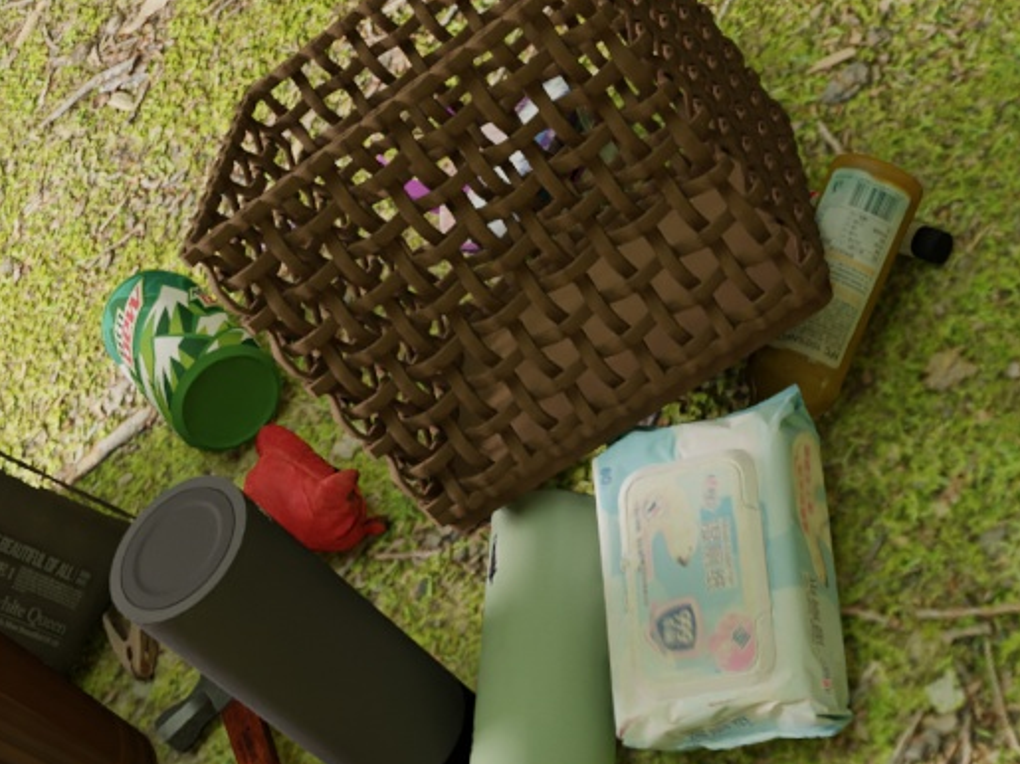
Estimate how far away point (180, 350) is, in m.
1.23
